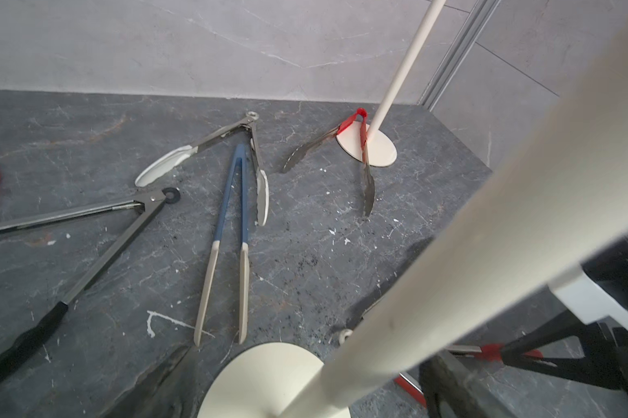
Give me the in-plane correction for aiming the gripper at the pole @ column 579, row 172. 0.037 metres right, 0.075 metres up
